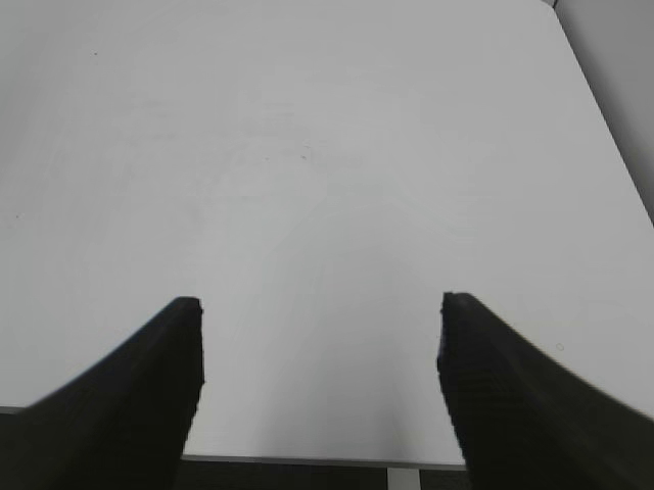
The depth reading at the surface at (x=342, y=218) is 0.416 meters.
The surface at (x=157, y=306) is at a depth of 0.355 meters.
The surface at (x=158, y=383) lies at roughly 0.091 meters from the camera.
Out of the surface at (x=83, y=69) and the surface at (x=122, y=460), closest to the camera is the surface at (x=122, y=460).
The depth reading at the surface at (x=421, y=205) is 0.432 meters.
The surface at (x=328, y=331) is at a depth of 0.356 meters.
